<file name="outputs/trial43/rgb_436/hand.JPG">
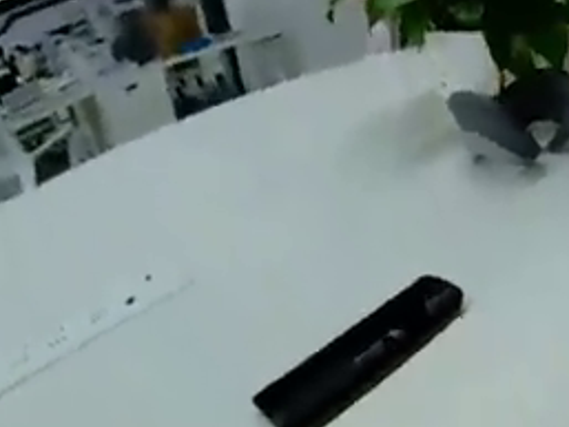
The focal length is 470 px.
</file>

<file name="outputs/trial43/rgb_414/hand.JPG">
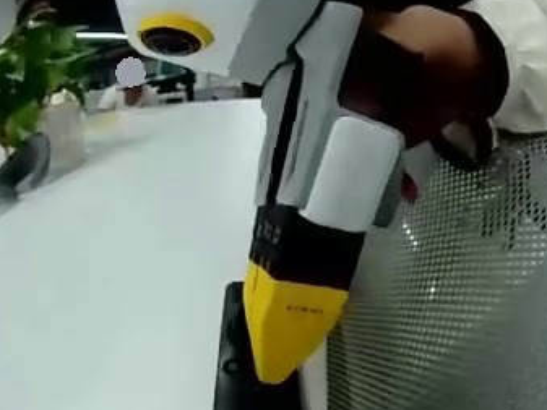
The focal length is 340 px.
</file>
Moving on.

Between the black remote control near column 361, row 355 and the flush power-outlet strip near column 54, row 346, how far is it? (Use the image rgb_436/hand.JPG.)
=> Approximately 0.269 m.
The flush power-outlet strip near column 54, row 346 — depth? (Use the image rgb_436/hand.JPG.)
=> Around 0.363 m.
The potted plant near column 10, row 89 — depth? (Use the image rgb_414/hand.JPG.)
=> It's about 0.431 m away.
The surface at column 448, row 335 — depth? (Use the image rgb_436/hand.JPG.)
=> Its depth is about 0.276 m.
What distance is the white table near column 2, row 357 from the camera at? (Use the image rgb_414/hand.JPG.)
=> It's about 0.152 m away.
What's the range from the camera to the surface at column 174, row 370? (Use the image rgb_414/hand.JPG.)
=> Somewhere near 0.154 m.
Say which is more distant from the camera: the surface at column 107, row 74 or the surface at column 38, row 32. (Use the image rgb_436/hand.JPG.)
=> The more distant is the surface at column 38, row 32.
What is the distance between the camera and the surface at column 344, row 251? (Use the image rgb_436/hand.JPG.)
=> The surface at column 344, row 251 sits about 0.391 m away.
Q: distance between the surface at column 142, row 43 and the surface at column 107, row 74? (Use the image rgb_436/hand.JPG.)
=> About 0.411 m, straight-line.
